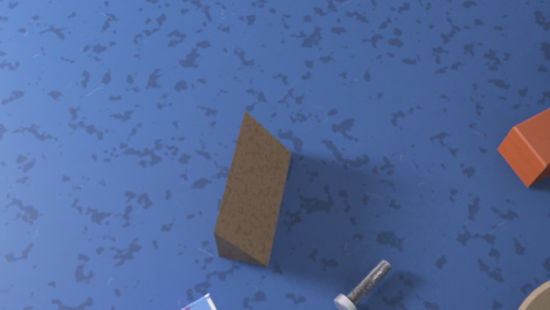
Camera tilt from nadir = 27 degrees
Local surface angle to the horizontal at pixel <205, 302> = 0 degrees
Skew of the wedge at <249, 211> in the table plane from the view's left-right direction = 79 degrees
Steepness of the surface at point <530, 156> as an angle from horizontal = 90 degrees
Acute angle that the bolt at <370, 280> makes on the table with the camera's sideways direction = 43 degrees
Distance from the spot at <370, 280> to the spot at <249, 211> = 86 mm
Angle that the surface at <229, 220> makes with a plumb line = 34 degrees
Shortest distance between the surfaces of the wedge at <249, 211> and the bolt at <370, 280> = 48 mm
